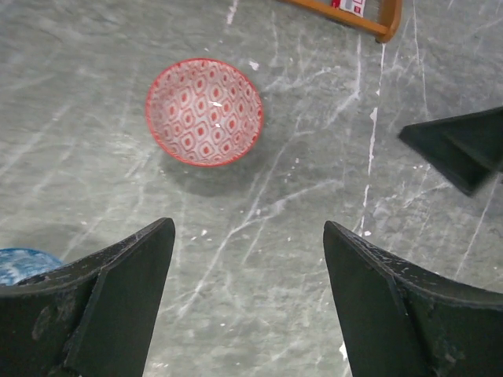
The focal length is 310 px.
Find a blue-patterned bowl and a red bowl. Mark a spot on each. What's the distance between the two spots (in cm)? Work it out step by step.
Blue-patterned bowl: pixel (20, 263), depth: about 27.5 cm
Red bowl: pixel (203, 106), depth: about 35.7 cm
Offset in the image plane: about 22.5 cm
Depth offset = 35.7 - 27.5 = 8.2 cm
Total distance = sqrt(offset in the image plane^2 + depth offset^2) = sqrt(22.5^2 + 8.2^2) = 23.9 cm
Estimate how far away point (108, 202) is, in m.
0.329
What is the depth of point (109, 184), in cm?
33.2
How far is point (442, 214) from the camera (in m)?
0.419
